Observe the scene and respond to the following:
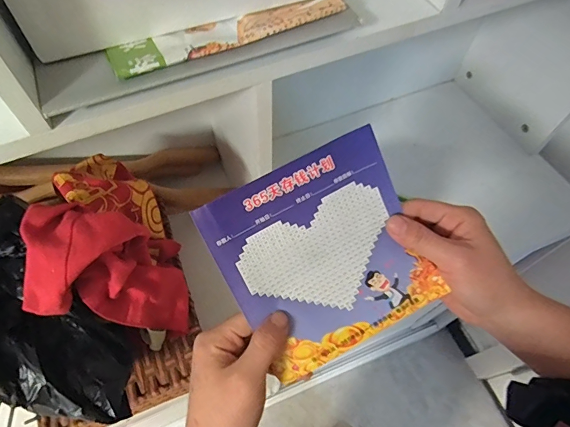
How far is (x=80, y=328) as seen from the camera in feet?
1.18

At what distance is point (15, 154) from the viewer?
10.94 inches

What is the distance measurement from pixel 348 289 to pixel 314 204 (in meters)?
0.07

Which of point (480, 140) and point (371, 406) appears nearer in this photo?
point (480, 140)

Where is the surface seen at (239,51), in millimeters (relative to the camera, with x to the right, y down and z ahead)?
(-36, -126, 300)

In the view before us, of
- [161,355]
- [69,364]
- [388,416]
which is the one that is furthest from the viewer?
[388,416]

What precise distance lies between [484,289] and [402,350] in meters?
1.16

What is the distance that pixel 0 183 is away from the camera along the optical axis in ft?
1.71

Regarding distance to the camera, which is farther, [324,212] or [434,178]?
[434,178]

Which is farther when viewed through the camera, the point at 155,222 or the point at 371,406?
the point at 371,406

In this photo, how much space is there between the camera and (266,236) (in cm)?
28.4

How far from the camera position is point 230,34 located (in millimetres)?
300

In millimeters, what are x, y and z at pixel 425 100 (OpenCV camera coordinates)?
(292, -237, 842)

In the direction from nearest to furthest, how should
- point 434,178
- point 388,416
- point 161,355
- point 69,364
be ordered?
point 69,364 < point 161,355 < point 434,178 < point 388,416

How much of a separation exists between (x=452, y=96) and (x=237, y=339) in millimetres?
770

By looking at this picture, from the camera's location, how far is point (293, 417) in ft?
4.03

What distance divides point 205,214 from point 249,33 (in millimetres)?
147

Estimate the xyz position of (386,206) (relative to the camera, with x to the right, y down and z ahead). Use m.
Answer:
(0.077, -0.005, 0.306)

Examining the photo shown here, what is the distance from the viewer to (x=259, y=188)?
277 mm

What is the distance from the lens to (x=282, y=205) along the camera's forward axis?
284mm

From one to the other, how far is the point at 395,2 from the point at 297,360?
33.3 cm

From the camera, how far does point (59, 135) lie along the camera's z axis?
0.28 meters

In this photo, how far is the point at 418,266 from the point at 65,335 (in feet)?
1.10
